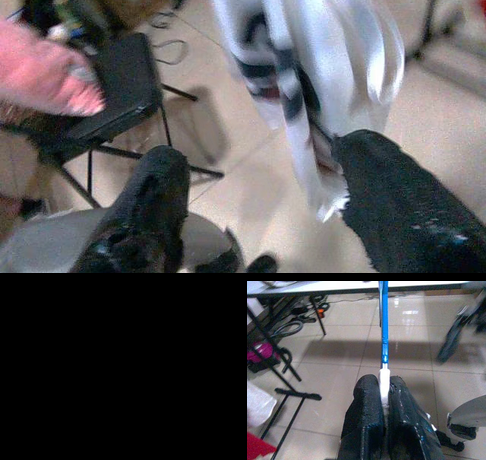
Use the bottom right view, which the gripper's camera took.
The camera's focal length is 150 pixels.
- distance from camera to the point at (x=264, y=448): 81 centimetres
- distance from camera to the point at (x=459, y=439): 67 centimetres
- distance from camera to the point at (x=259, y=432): 97 centimetres
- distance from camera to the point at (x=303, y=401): 108 centimetres
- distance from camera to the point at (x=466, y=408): 52 centimetres
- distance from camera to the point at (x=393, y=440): 6 centimetres
